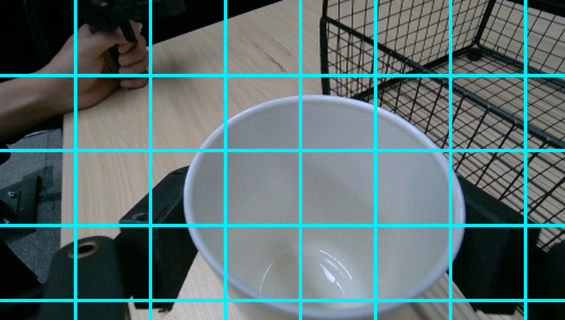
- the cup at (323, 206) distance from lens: 11.5 cm
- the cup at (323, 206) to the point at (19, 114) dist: 38.1 cm
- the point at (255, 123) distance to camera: 8.8 cm
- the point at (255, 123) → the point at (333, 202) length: 4.5 cm
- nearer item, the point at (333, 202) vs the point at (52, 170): the point at (333, 202)
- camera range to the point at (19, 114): 32.3 cm
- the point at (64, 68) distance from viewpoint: 31.1 cm
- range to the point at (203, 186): 7.7 cm
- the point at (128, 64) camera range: 34.4 cm
